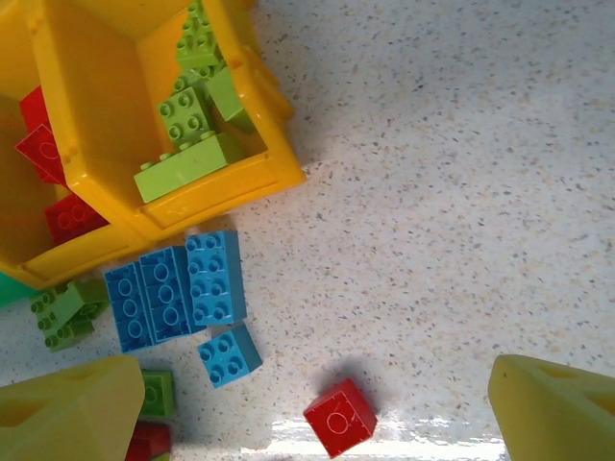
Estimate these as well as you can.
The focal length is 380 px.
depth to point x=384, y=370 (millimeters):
238
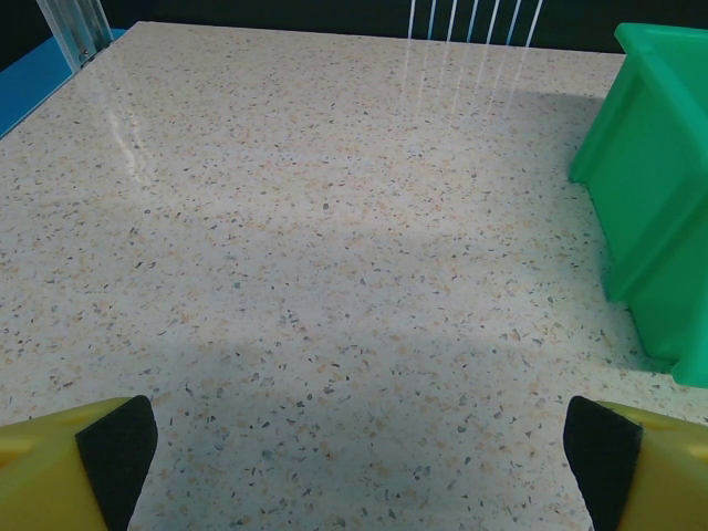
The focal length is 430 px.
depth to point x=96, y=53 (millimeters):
420
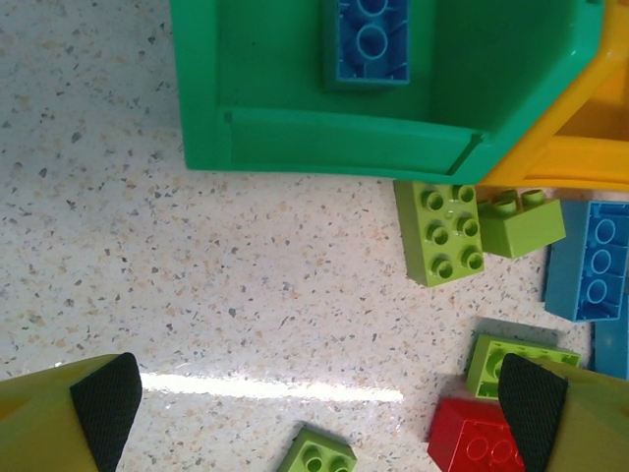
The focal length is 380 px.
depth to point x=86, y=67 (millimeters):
148
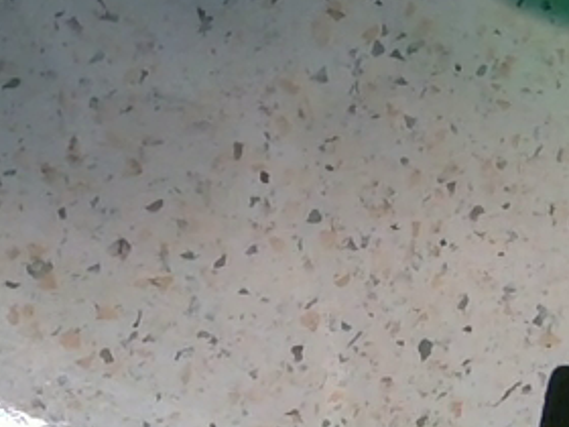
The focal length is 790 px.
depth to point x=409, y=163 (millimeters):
153
